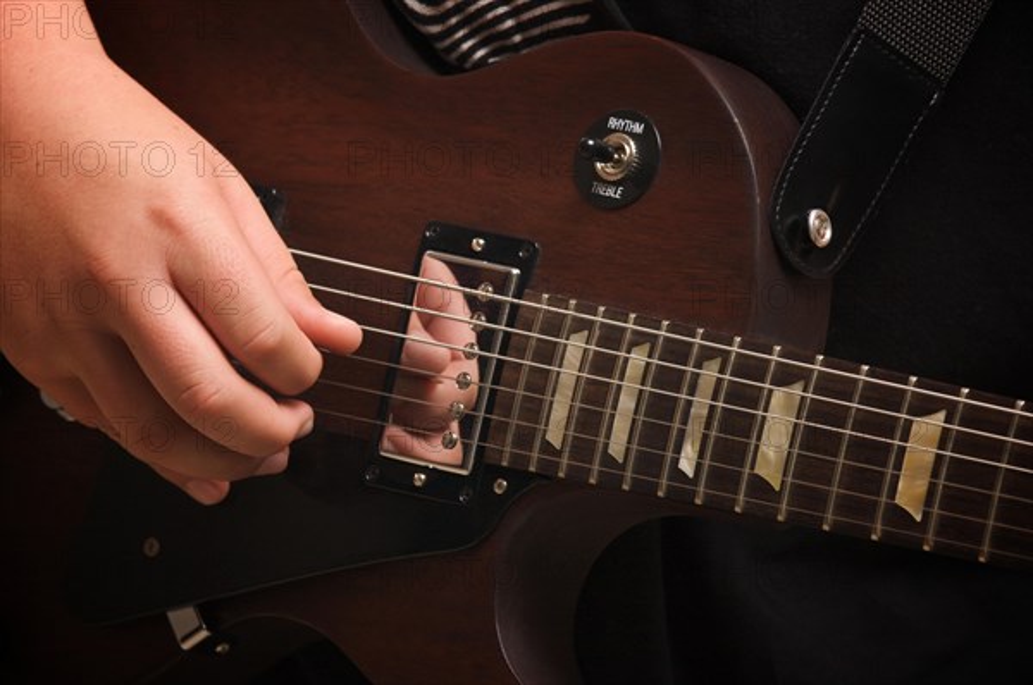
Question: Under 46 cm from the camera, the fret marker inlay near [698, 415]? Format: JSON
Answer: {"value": false}

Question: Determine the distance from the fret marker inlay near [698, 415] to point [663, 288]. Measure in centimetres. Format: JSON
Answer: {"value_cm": 4.5}

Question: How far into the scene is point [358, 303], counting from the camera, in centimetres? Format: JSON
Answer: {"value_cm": 63.2}

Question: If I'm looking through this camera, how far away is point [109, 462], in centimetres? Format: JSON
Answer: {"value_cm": 66.2}

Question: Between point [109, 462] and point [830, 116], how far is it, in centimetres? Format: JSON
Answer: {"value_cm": 29.2}

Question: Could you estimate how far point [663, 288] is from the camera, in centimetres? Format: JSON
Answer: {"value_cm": 60.2}

